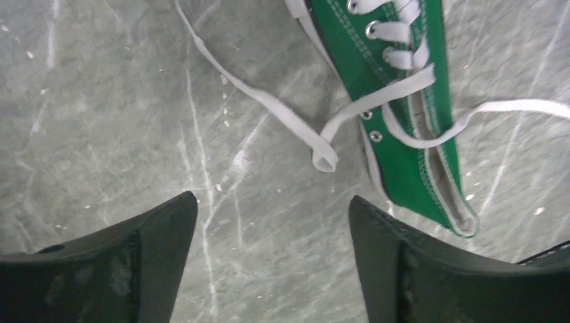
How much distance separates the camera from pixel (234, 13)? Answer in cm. roughly 18.1 cm
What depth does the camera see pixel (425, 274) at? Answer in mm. roughly 69 mm
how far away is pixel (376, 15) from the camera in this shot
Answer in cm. roughly 15.3 cm
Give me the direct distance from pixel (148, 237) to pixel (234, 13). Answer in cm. roughly 14.6 cm
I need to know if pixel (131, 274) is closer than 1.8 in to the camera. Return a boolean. false
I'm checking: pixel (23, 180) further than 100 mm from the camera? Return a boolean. true
